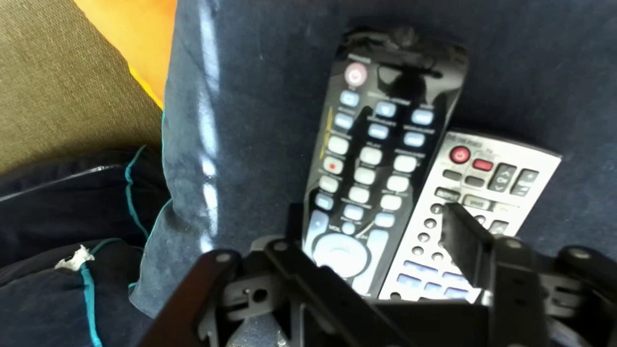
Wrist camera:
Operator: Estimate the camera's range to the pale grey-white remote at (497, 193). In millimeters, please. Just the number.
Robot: 164
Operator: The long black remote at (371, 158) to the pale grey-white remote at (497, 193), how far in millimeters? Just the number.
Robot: 67
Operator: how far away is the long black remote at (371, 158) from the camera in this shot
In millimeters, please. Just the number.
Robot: 144
